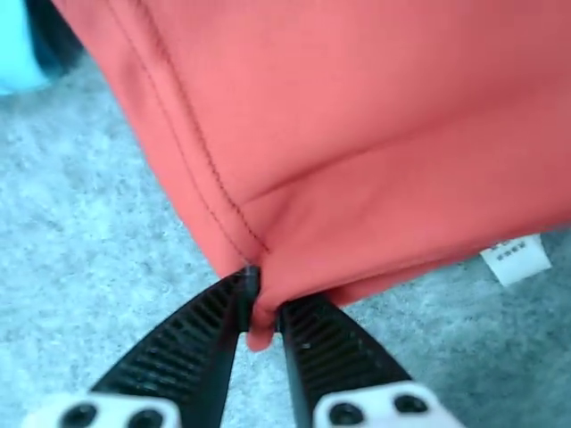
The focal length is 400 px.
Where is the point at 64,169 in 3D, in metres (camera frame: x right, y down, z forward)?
(-0.066, -0.013, 0.128)

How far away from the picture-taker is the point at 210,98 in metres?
0.114

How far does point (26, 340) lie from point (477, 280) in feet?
0.511

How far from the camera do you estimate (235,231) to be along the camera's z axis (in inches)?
4.77

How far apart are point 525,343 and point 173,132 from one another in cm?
12.3

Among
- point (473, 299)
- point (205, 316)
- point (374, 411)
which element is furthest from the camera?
point (473, 299)

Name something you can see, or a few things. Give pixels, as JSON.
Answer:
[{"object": "red shirt", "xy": [357, 160]}]

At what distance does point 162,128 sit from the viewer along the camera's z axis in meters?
0.117

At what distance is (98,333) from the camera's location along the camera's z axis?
14.3 cm

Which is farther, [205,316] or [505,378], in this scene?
[505,378]

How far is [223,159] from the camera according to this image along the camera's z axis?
0.117 metres

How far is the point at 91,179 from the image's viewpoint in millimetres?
128

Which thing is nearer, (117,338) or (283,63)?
(283,63)

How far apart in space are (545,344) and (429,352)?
0.112ft

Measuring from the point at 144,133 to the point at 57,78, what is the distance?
3.0 centimetres

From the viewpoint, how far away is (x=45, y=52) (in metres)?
0.110

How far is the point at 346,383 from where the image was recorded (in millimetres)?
82

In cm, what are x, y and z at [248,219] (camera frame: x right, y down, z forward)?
(-0.8, 0.3, 12.1)
